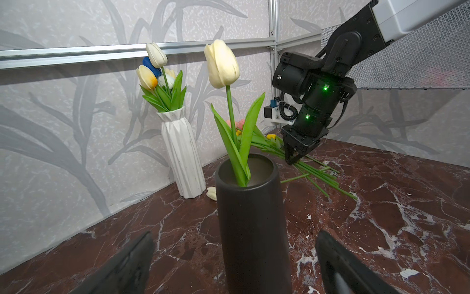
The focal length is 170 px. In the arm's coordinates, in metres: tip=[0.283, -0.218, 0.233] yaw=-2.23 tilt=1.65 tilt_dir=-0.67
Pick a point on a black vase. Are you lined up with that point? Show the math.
Black vase: pixel (251, 216)
Going straight down, the gripper lands: below the picture
Offset right in the picture ≈ 0.013 m
Offset up in the picture ≈ 0.055 m
Picture right, in the arm's axes = (cos(yaw), sin(yaw)) = (cos(-2.23), sin(-2.23)) = (-0.612, -0.790)
Picture up, in the arm's axes = (-sin(yaw), cos(yaw)) = (0.790, -0.612)
Move = offset right × picture right + offset up × picture up = 0.013 × (-0.612, -0.790) + 0.055 × (0.790, -0.612) = (0.035, -0.044) m
Goal = tip + move = (0.283, -0.218) + (0.035, -0.044) = (0.318, -0.262) m
Length of the move = √(0.035² + (-0.044)²) = 0.056 m
Lined up (within 0.02 m)? 0.056 ≥ 0.02, so no
